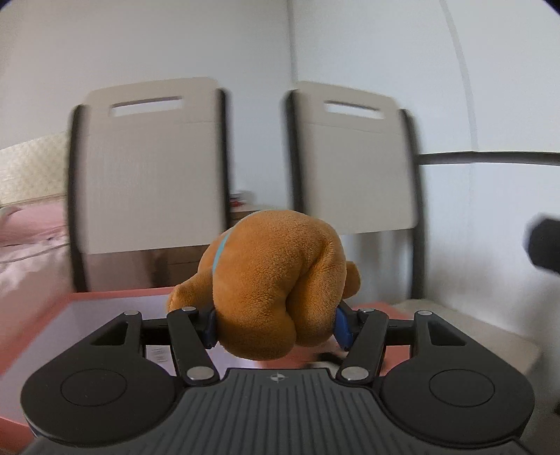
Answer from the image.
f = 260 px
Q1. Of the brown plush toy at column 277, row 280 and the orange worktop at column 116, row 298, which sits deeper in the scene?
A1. the orange worktop

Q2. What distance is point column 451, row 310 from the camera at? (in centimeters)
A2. 49.8 cm

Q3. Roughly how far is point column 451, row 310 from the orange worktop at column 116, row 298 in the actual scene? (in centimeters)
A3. 70.6 cm

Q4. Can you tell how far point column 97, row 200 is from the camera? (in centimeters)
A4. 40.9 cm

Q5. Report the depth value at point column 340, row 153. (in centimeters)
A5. 52.1 cm

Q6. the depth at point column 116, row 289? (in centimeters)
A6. 60.5 cm

